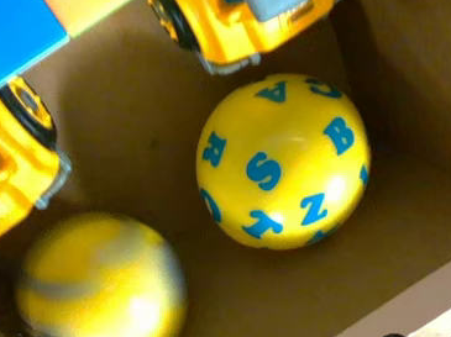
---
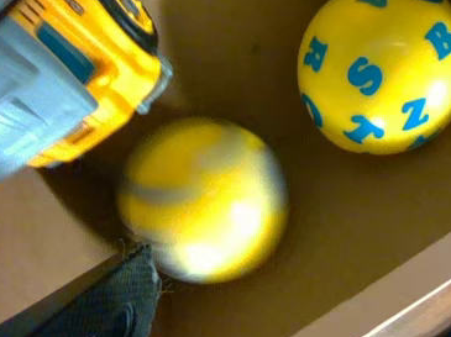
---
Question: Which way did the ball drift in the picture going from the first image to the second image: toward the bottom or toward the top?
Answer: Toward the top.

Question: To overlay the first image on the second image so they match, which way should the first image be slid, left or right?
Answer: Right.

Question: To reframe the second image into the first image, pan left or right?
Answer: Right.

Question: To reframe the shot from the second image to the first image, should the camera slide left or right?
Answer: Right.

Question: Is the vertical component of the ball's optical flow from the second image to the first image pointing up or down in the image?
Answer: Down.

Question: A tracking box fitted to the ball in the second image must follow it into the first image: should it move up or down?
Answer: Down.

